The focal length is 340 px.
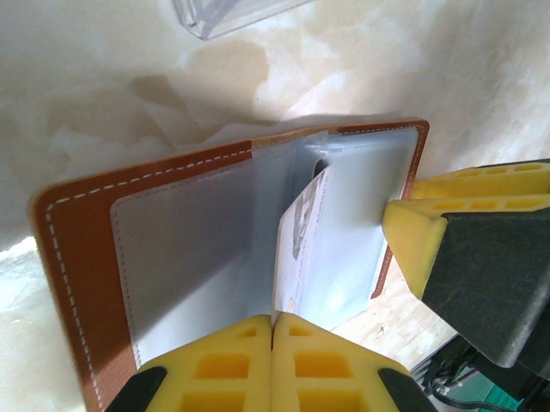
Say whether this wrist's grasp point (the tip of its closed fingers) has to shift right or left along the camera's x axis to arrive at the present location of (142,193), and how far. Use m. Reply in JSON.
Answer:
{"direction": "left", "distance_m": 0.035}

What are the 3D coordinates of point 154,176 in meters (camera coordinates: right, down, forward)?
(-0.031, -0.009, 0.091)

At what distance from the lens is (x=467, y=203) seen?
125 mm

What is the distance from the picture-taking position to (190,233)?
104mm

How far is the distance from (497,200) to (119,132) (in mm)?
126

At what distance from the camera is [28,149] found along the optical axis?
7.7 cm

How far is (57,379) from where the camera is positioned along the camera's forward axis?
108 millimetres

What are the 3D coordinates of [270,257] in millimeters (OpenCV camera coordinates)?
(0, 19, 129)

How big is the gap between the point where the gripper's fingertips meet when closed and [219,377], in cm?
2.5

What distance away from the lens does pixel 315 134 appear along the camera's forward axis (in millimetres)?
119

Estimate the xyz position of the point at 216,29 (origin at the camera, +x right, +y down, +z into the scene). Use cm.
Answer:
(-1.4, -4.7, 8.8)

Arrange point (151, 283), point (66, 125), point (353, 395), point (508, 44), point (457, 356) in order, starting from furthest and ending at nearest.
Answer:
point (457, 356) → point (508, 44) → point (151, 283) → point (66, 125) → point (353, 395)

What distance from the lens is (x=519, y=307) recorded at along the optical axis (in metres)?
0.11

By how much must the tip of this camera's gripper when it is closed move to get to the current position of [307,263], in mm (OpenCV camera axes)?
(14, -13, 39)

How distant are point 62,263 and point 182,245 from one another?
0.03 meters

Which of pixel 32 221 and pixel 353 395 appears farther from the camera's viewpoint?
pixel 32 221

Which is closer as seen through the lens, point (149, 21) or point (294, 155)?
point (149, 21)

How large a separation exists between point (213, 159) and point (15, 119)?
0.05 meters

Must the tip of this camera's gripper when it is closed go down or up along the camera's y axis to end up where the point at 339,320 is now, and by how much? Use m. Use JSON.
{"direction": "down", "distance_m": 0.023}

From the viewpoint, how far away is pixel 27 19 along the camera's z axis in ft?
0.22

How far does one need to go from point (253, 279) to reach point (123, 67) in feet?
0.27

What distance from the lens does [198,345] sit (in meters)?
0.07

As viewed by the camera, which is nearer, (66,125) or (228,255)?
(66,125)

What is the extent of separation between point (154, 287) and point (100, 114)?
5.2 centimetres

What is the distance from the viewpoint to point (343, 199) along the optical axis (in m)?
0.13

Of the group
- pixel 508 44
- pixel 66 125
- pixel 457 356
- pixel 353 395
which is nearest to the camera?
pixel 353 395
